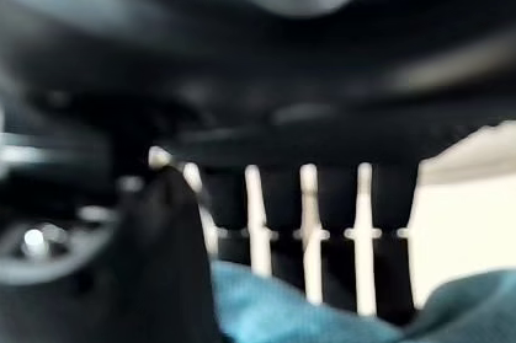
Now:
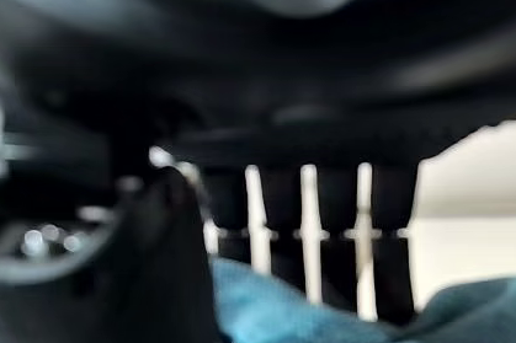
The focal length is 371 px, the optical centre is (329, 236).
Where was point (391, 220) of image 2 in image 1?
on the gripper
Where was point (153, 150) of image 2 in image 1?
on the gripper
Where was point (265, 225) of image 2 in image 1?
moved
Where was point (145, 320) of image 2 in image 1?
on the gripper
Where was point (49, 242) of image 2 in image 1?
on the gripper
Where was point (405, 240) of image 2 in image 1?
on the gripper
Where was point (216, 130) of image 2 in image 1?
on the gripper
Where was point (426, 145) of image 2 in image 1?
on the gripper
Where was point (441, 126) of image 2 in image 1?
on the gripper
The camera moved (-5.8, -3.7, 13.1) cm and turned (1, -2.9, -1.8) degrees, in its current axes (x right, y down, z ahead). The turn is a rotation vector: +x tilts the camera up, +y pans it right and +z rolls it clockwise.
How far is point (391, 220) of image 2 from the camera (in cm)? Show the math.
Same point in image 1: it moves with the camera, so can't triangulate
Estimated depth ≈ 12.9 cm
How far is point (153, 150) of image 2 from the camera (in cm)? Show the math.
Same point in image 1: it moves with the camera, so can't triangulate
Estimated depth ≈ 6.6 cm
